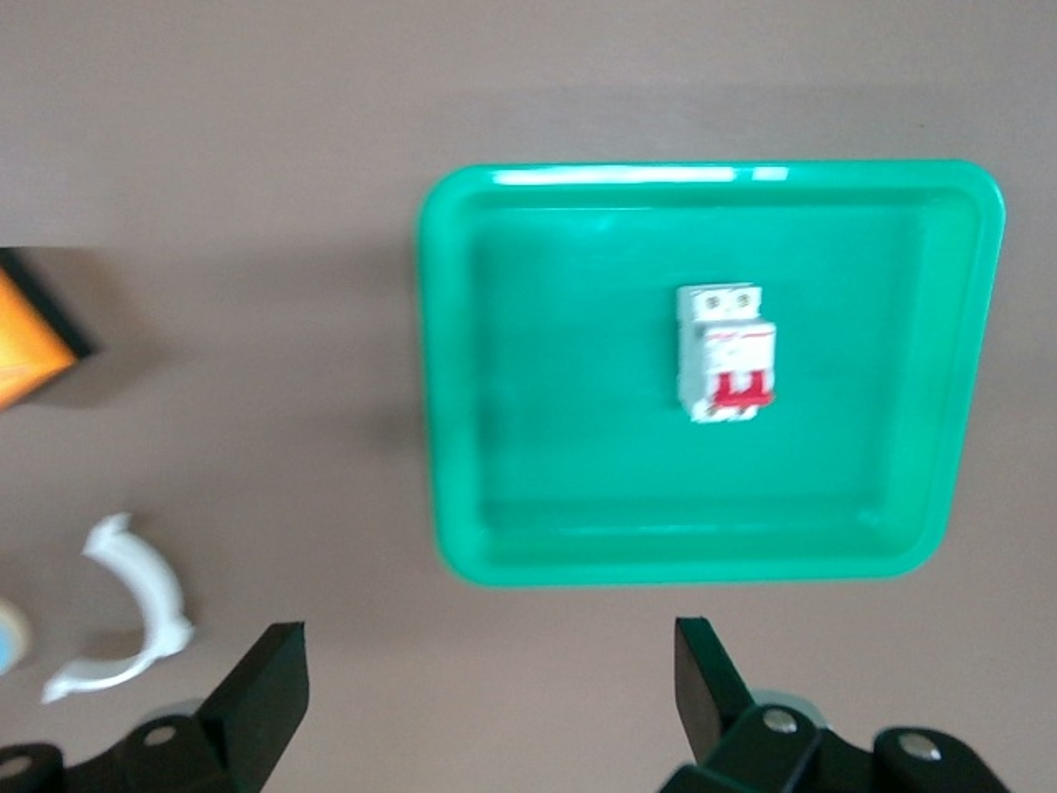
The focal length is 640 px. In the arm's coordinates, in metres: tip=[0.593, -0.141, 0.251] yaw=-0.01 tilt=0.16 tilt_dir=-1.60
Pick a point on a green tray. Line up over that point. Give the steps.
Green tray: pixel (545, 415)
Spot straight below the gripper: (512, 381)
Gap right in the image ≈ 0.021 m
Gap up in the image ≈ -0.024 m
Image right, in the arm's axes = (cos(yaw), sin(yaw)) = (cos(-0.01), sin(-0.01)) = (1.000, -0.010)
Image up, in the arm's axes = (-sin(yaw), cos(yaw)) = (0.010, 1.000)
Move = gap right · image right + gap up · image up = 0.021 · (1.000, -0.010) + (-0.024) · (0.010, 1.000) = (0.021, -0.024) m
New position = tip + move = (0.593, -0.141) + (0.021, -0.024) = (0.614, -0.165) m
Length of the move = √(0.021² + (-0.024)²) = 0.032 m
Lined up before moving (within 0.02 m)? 0.032 ≥ 0.02, so no
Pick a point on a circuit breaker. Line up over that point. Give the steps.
Circuit breaker: pixel (725, 351)
Spot straight below the gripper: (512, 381)
Gap right in the image ≈ 0.117 m
Gap up in the image ≈ 0.032 m
Image right, in the arm's axes = (cos(yaw), sin(yaw)) = (cos(-0.01), sin(-0.01)) = (1.000, -0.010)
Image up, in the arm's axes = (-sin(yaw), cos(yaw)) = (0.010, 1.000)
Move = gap right · image right + gap up · image up = 0.117 · (1.000, -0.010) + 0.032 · (0.010, 1.000) = (0.117, 0.031) m
New position = tip + move = (0.593, -0.141) + (0.117, 0.031) = (0.710, -0.110) m
Length of the move = √(0.117² + 0.031²) = 0.121 m
Lined up before moving (within 0.02 m)? 0.121 ≥ 0.02, so no
